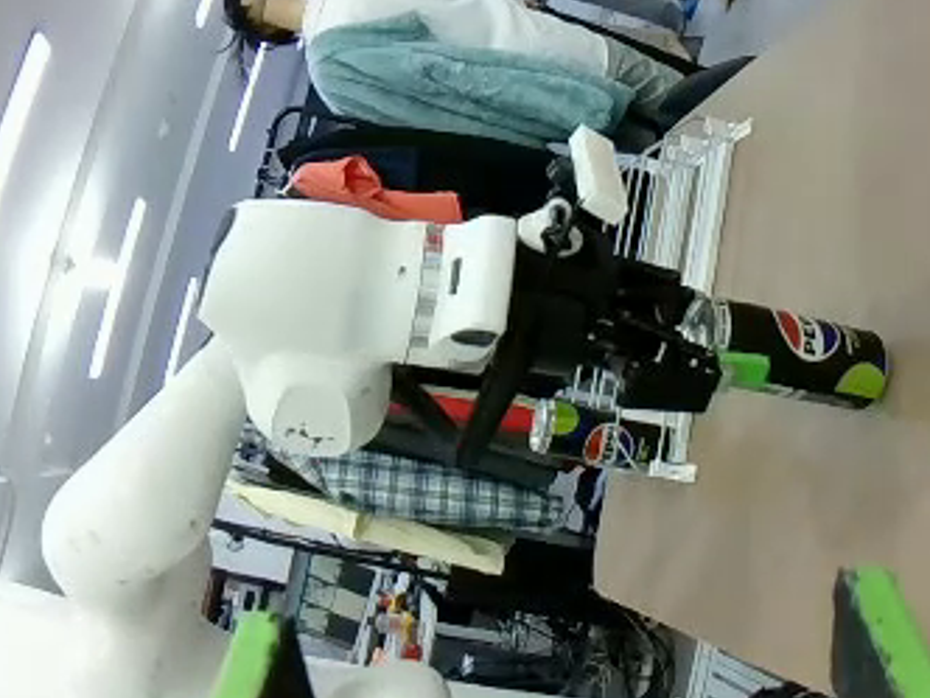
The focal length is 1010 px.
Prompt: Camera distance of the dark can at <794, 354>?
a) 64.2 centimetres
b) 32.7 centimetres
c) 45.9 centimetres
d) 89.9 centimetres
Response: a

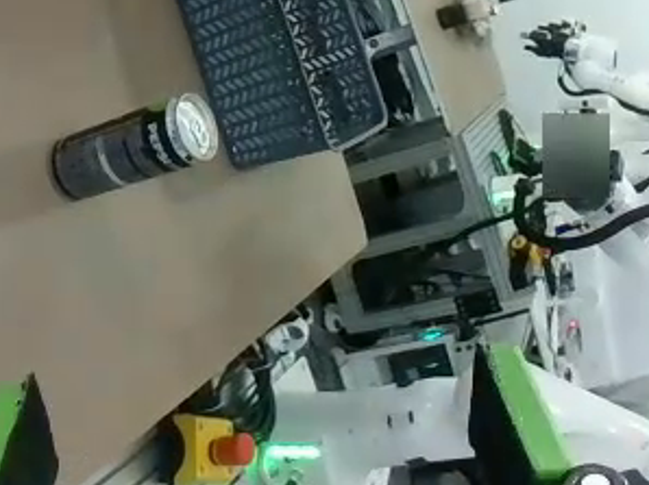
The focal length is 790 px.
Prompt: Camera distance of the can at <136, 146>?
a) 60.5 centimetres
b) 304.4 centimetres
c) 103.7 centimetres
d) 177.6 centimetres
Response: a

